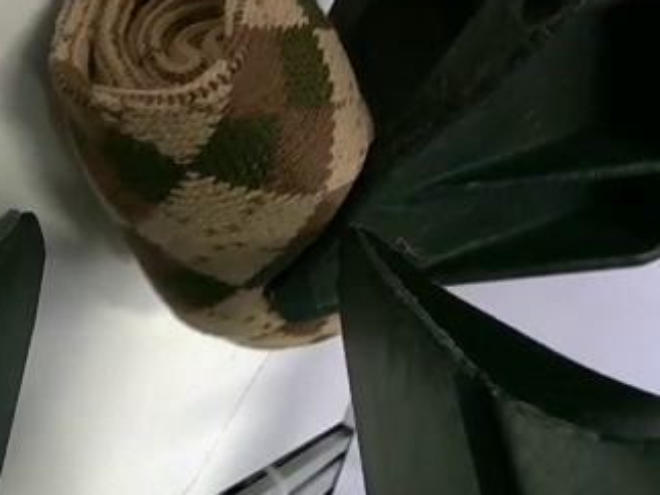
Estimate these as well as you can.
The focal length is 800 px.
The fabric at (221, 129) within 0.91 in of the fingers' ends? No.
